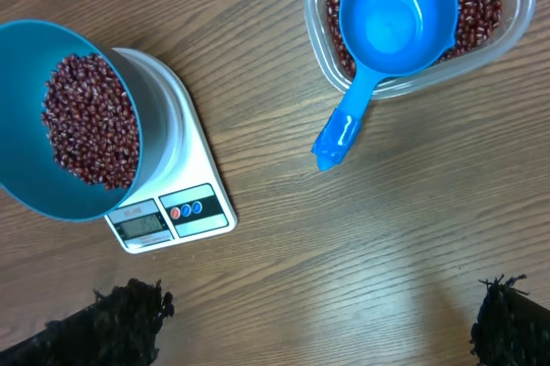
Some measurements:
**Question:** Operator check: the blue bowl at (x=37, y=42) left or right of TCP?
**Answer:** left

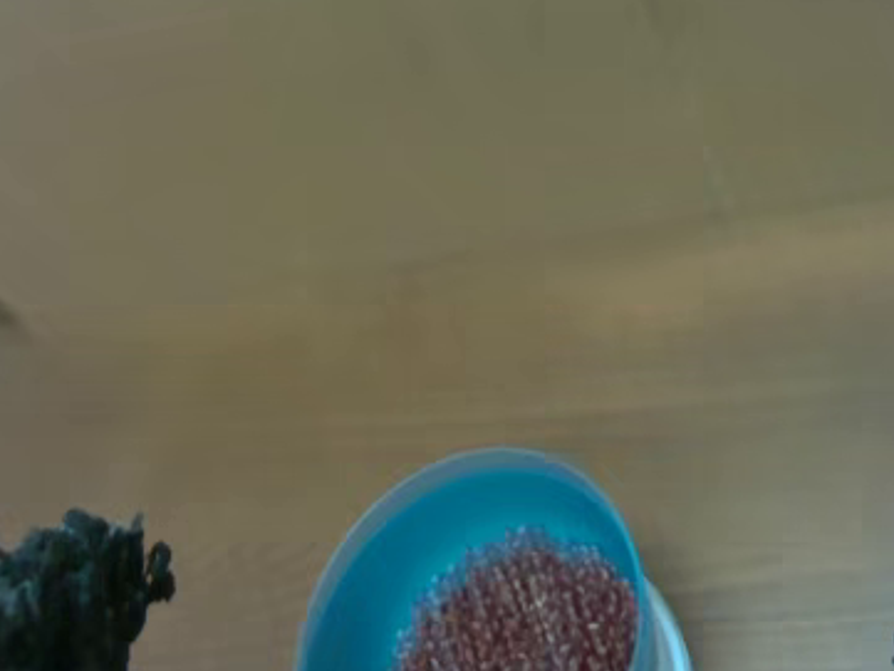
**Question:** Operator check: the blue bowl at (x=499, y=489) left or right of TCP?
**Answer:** left

